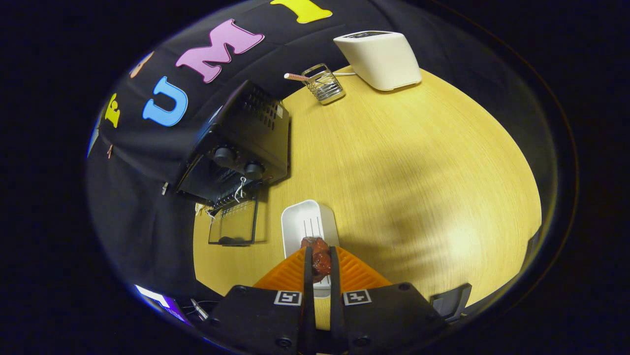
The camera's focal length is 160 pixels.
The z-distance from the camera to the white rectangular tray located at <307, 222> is 24.0 centimeters.
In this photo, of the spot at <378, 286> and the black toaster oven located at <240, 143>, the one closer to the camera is the spot at <378, 286>.
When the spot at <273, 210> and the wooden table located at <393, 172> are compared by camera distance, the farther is the spot at <273, 210>.
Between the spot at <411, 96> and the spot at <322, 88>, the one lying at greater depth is the spot at <322, 88>.
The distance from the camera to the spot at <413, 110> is 22.8 centimeters.
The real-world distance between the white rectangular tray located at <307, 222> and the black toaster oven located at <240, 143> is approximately 17.5 centimeters.
